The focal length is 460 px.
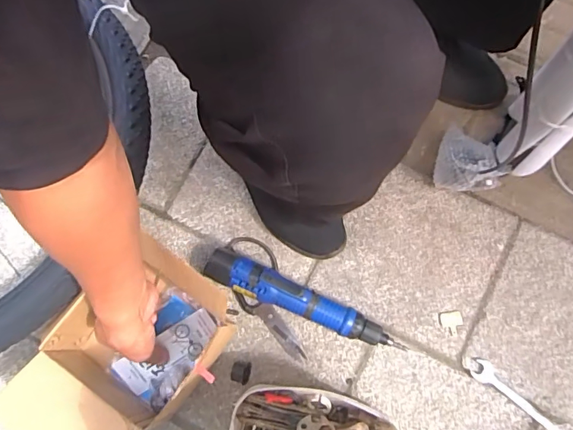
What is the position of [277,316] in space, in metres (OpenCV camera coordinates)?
(-0.013, 0.151, 0.670)

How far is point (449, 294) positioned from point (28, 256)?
2.129ft

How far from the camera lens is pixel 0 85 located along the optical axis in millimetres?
236

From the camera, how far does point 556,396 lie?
2.006ft

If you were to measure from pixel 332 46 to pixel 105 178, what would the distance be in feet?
0.734

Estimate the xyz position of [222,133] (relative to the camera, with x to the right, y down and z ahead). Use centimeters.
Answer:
(-4.1, -5.1, 30.0)

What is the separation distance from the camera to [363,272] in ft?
2.255

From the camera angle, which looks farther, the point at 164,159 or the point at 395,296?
the point at 164,159

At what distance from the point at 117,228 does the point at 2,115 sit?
167mm

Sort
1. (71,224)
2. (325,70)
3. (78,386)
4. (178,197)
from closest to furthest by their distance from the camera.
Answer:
(325,70) < (71,224) < (78,386) < (178,197)

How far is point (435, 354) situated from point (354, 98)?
515mm

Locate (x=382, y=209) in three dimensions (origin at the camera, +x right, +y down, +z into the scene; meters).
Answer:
(0.150, -0.008, 0.713)

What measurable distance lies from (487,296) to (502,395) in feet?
0.463

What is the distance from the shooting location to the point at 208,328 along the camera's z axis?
2.119 feet

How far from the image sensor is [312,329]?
0.671 meters

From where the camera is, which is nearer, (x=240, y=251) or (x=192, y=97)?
(x=240, y=251)

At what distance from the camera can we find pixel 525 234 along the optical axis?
26.87 inches

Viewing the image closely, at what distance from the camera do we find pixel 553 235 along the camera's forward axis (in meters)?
0.679

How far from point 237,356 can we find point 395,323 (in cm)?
23.7

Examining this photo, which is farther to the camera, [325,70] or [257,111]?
[257,111]

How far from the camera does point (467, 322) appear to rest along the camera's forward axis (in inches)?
25.74

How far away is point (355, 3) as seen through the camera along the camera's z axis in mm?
242

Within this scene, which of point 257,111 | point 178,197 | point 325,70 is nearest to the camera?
point 325,70
